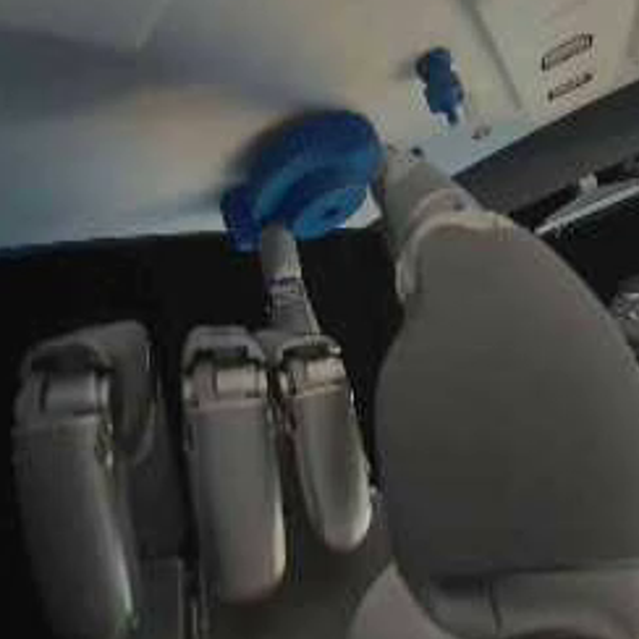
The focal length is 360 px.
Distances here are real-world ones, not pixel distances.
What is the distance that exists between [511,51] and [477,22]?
16 mm

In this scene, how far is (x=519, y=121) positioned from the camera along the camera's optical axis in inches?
7.04

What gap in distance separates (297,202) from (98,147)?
7.5 cm

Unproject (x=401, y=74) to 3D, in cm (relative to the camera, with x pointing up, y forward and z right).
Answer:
(7.1, 11.3, 2.8)

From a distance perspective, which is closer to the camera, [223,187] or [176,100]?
[176,100]

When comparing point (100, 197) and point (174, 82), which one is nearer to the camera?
point (174, 82)

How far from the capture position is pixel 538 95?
5.15 inches

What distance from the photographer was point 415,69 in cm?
11.1

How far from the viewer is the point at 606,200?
104.8 centimetres

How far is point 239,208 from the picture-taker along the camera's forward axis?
157 millimetres

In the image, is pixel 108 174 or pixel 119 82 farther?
pixel 108 174

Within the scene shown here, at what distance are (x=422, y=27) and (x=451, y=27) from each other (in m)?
0.011

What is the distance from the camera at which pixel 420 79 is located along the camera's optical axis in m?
0.118

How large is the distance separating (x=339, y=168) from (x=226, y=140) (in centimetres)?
4.3

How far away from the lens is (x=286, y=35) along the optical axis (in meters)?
0.082

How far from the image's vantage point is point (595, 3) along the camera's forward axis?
2.87 inches

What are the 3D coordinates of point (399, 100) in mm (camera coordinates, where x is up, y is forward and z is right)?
(71, 129, 31)

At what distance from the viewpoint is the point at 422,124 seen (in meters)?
0.155

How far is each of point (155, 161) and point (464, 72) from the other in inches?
4.73

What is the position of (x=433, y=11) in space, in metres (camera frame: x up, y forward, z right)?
(0.072, 0.084, 0.031)

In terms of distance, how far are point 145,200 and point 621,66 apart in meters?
0.236
